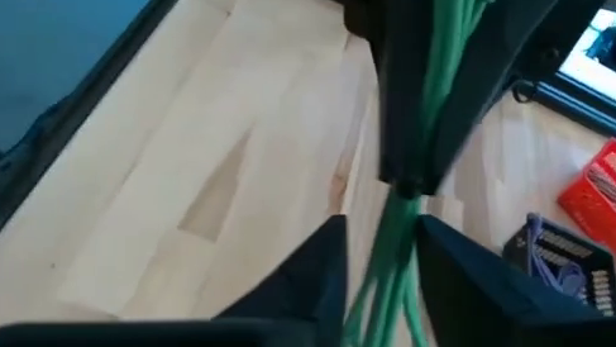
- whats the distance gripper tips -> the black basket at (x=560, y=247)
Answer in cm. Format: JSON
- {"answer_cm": 38.9}
